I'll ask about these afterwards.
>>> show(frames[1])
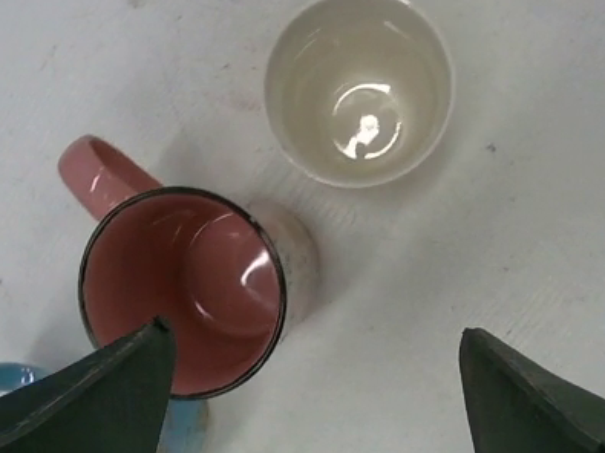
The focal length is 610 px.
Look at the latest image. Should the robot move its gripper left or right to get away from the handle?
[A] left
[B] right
B
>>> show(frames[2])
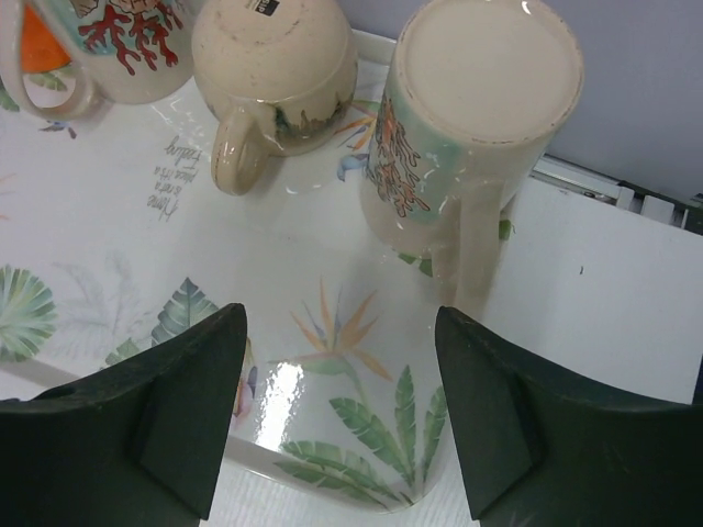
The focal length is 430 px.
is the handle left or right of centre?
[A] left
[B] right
A
